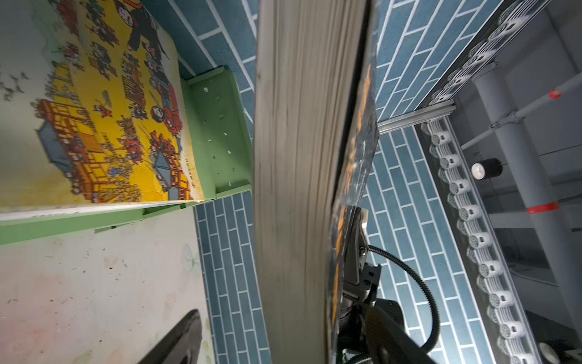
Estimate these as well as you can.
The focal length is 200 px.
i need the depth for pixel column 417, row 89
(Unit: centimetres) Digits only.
55.9
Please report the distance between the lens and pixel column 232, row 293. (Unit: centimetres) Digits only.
76.2
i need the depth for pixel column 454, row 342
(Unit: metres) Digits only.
0.600
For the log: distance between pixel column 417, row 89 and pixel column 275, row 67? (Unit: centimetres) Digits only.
65.9
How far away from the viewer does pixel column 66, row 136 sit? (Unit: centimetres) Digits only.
11.6
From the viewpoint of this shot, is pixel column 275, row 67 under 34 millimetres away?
no
